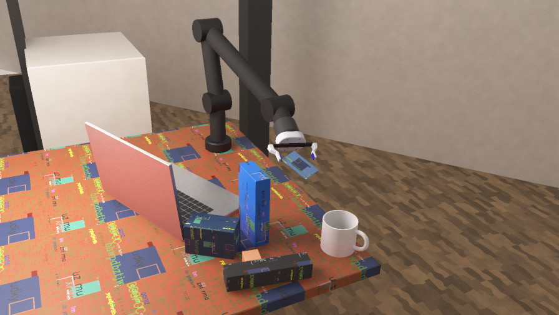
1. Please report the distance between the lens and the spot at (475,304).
From the lens, the spot at (475,304) is about 2104 mm away.
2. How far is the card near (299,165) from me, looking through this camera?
From the lens, the card near (299,165) is about 1228 mm away.
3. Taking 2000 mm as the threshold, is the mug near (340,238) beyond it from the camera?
no
